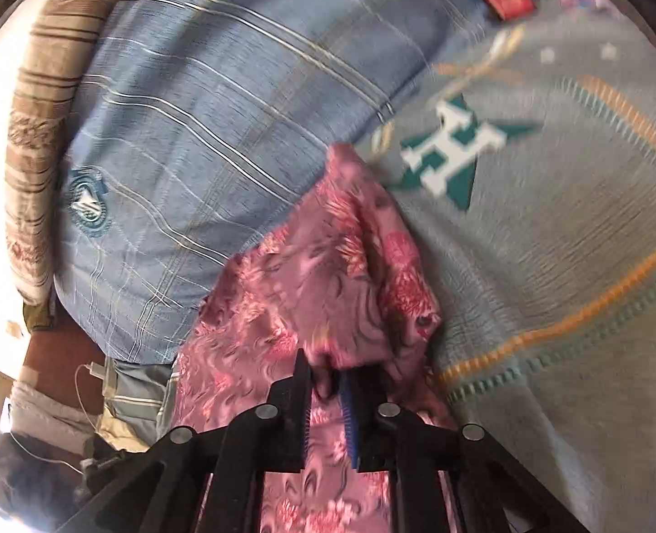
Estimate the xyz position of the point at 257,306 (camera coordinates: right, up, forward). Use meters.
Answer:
(-0.064, -0.036, 0.247)

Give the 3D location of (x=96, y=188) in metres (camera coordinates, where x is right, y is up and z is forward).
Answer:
(-0.386, 0.138, 0.336)

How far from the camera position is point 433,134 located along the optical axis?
16.3 centimetres

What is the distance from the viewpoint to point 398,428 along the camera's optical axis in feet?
0.220

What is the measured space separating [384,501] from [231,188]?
349 millimetres

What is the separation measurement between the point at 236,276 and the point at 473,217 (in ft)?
0.892

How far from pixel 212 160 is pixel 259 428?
328 millimetres

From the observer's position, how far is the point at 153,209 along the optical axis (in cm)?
35.7

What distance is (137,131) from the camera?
0.287 m

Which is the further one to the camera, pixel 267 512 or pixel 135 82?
pixel 135 82

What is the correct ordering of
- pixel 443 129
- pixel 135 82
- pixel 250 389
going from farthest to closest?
pixel 135 82 → pixel 250 389 → pixel 443 129

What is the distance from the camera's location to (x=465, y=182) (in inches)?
5.01

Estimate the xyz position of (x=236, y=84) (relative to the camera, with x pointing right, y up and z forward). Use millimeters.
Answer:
(-101, 209, 257)

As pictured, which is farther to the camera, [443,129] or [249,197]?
[249,197]

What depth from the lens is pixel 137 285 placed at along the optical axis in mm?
443

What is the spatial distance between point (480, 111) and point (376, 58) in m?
0.165

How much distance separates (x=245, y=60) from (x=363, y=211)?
0.248 m

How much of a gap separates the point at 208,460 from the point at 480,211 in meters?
0.143

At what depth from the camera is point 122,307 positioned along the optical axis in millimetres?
481

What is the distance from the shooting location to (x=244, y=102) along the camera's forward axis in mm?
270

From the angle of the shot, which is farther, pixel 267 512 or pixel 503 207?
pixel 267 512

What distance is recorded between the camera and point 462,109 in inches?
5.78

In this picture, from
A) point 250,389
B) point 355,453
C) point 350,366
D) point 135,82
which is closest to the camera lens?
point 355,453
